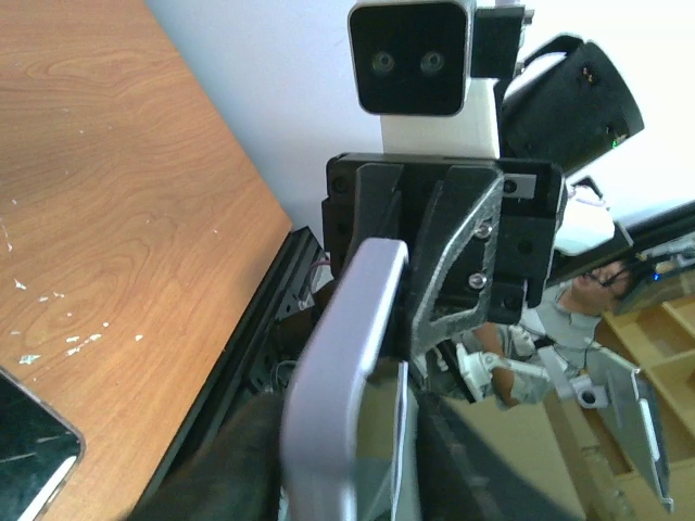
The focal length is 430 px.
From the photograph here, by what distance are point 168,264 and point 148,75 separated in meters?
0.283

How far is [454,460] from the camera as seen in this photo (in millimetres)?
63

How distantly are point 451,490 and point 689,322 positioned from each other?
444.2 cm

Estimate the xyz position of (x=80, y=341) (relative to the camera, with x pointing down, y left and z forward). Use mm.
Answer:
(60, 200, 320)

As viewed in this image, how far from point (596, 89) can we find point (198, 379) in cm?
38.9

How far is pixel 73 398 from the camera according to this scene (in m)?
0.296

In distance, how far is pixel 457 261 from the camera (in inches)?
6.39

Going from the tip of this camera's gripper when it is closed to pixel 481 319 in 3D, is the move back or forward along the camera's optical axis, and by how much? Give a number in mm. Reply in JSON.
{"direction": "forward", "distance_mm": 77}

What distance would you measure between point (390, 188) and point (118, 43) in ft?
1.773

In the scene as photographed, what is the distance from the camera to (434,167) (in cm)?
16.4

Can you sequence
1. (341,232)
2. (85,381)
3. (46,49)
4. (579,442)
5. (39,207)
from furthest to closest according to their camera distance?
(579,442) → (46,49) → (39,207) → (85,381) → (341,232)

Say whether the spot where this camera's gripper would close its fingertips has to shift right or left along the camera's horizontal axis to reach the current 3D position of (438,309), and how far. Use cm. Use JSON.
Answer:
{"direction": "right", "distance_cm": 3.3}

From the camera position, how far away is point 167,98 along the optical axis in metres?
0.576

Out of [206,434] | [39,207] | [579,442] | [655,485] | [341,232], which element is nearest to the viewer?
[341,232]

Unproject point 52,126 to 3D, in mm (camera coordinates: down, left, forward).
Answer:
(-123, 265, 382)

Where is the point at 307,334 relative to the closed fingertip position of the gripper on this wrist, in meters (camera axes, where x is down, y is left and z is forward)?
(0.054, 0.045, 0.424)

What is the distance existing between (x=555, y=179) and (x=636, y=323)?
14.461 feet

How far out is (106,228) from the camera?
1.273 ft

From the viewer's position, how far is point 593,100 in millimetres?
205

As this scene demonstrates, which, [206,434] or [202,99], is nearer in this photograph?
[206,434]

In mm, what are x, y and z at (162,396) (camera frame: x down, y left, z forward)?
(116, 157, 364)

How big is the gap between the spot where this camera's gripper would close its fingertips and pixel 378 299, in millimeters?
27

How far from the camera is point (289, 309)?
2.001ft

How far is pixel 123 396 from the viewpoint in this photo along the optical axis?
0.332 m

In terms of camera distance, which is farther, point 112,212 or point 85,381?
point 112,212

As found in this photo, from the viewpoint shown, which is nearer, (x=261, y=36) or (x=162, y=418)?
(x=162, y=418)

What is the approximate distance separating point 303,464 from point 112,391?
0.315m
